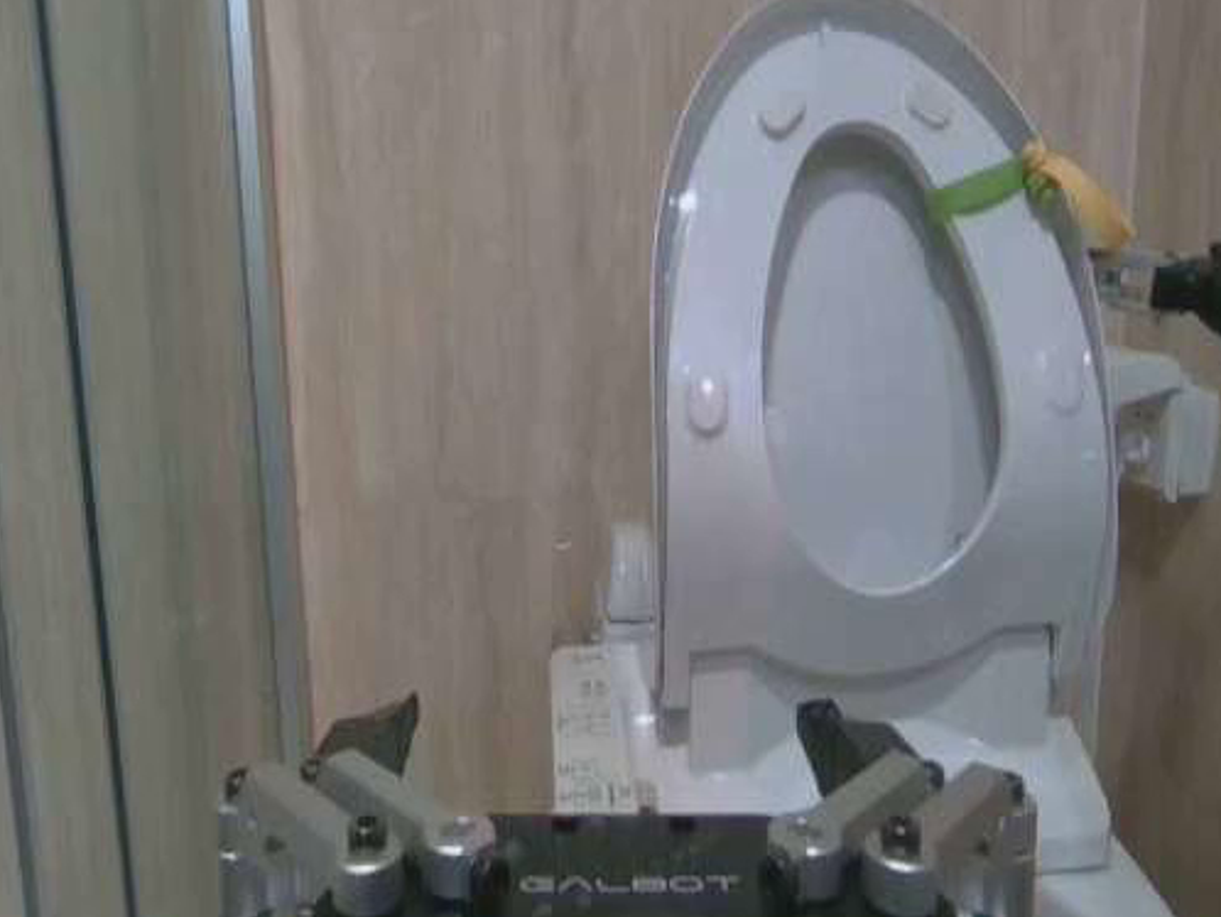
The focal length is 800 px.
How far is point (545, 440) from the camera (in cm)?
96.8
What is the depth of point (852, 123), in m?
0.659
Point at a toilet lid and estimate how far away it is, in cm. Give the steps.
Location: (883, 476)
Endpoints: (654, 347), (1098, 335)
Span in the image = sqrt((1098 - 654)^2 + (347 - 335)^2) = 444 px
Real span: about 35.9 cm
Distance from the camera = focal length * real span / span in the image = 800 * 35.9 / 444 = 64.7 cm
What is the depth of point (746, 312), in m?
0.643
